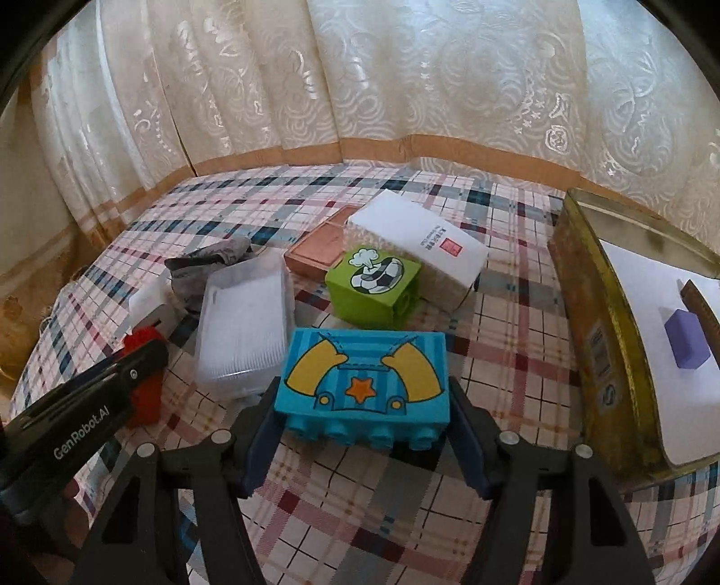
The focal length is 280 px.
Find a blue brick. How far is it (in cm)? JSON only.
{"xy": [365, 383], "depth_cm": 9.7}
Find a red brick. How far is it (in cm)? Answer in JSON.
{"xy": [144, 387], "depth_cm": 11.8}
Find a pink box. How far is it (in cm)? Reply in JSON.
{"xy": [320, 252], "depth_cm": 17.2}
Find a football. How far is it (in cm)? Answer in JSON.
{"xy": [374, 284], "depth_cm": 13.0}
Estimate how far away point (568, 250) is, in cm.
14.5
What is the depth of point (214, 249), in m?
0.17
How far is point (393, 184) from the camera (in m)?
0.26
